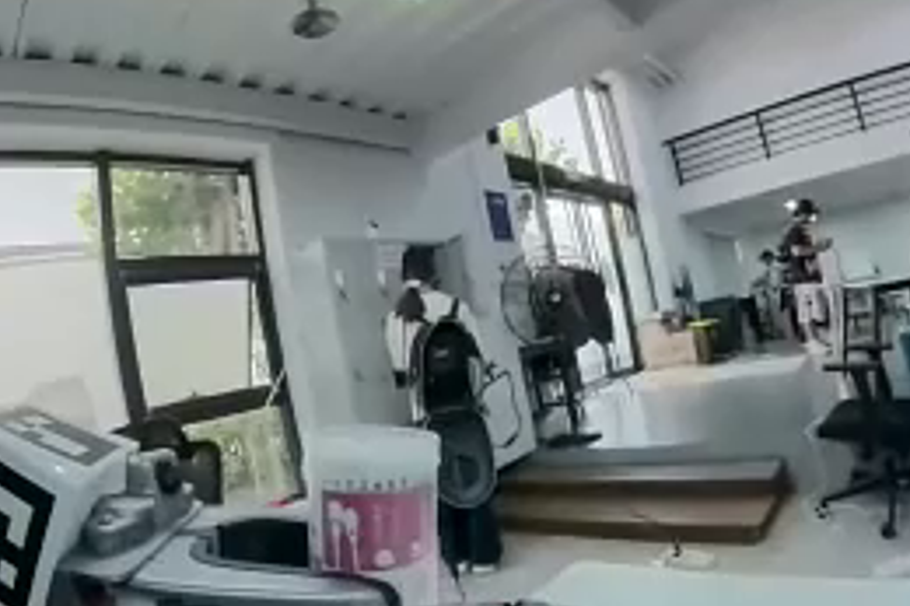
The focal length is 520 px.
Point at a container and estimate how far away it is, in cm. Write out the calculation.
Location: (376, 509)
Edge pixels: (313, 514), (435, 514)
Span in pixels = 435 − 313 = 122 px
Actual span ≈ 4.7 cm
Distance from the camera = focal length × actual span / span in pixels = 520 × 4.7 / 122 = 20.0 cm
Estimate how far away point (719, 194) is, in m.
5.523
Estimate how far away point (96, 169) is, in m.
2.292
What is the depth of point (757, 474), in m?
2.474
